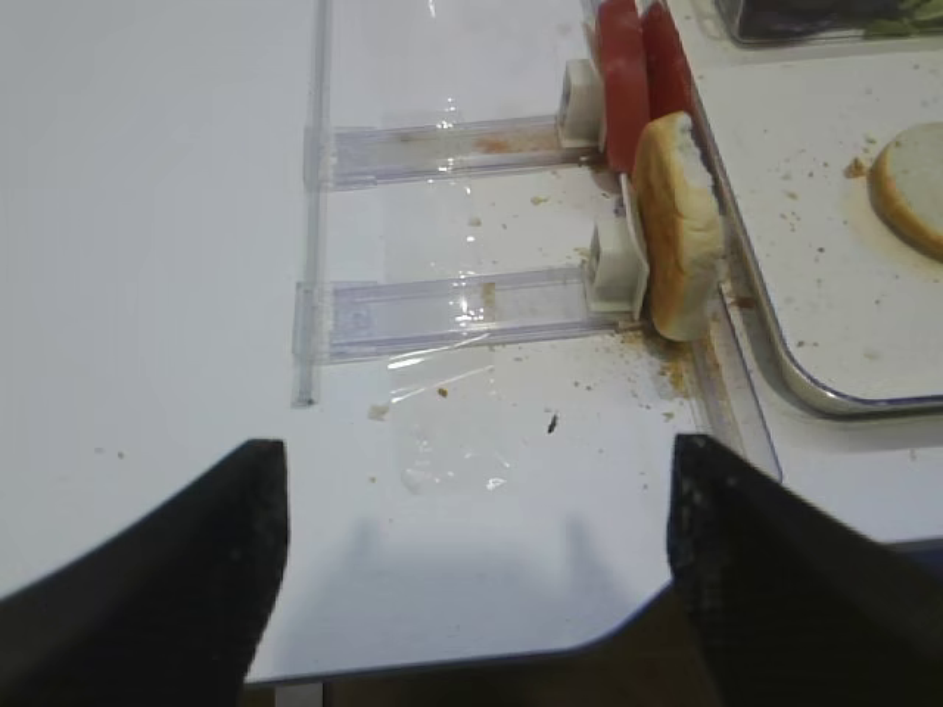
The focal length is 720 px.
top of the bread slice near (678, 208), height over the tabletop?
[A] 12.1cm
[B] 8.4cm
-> B
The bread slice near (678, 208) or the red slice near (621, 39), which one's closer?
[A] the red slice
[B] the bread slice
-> B
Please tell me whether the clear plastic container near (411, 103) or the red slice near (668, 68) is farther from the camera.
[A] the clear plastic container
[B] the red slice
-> A
